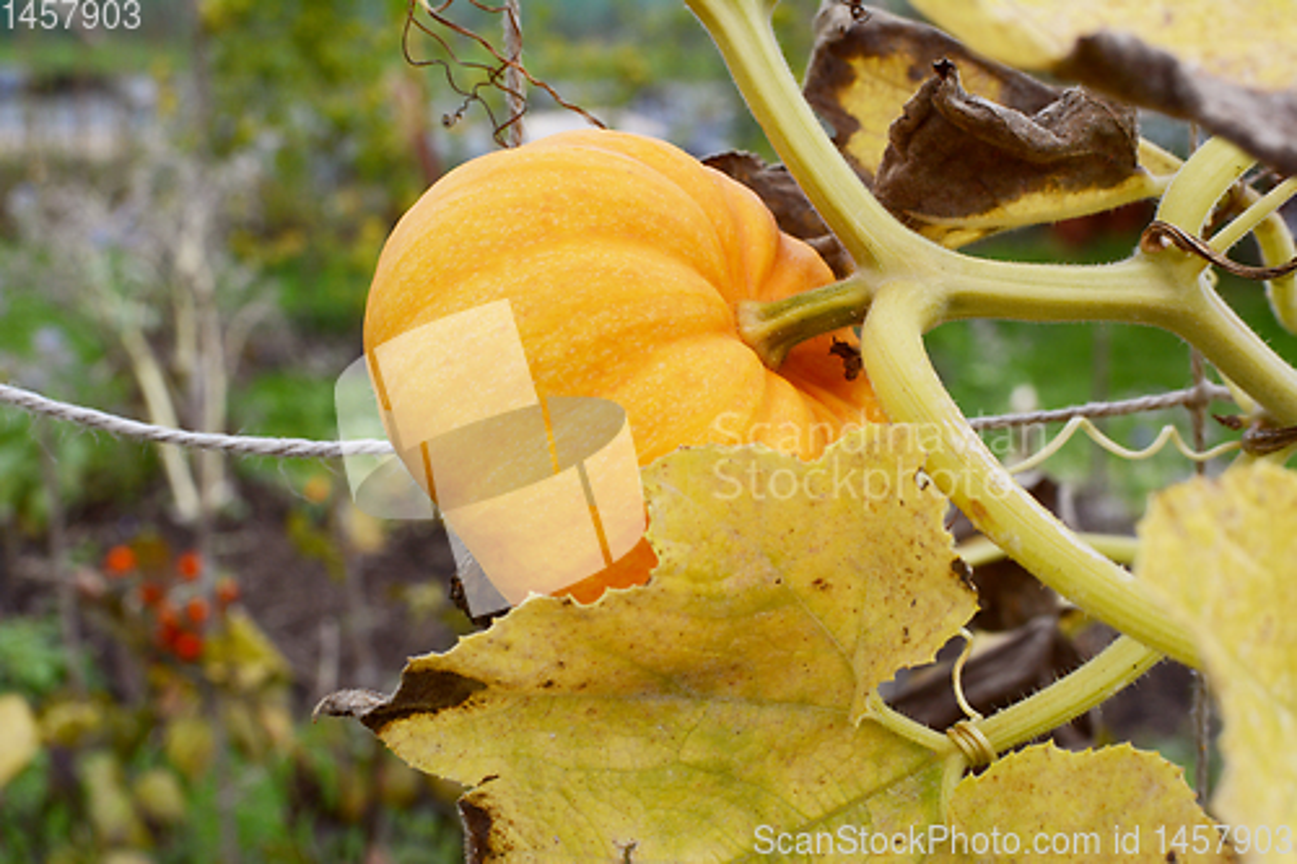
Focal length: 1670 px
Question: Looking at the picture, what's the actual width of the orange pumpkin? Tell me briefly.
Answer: Probably around 14.5cm.

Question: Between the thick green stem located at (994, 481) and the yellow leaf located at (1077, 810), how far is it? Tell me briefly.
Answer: It comes to 8.5cm.

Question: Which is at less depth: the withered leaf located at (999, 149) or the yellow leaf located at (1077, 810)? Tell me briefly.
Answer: The yellow leaf sits closer.

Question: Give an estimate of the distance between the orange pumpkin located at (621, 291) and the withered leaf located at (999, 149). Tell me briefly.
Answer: Approximately 12.6cm.

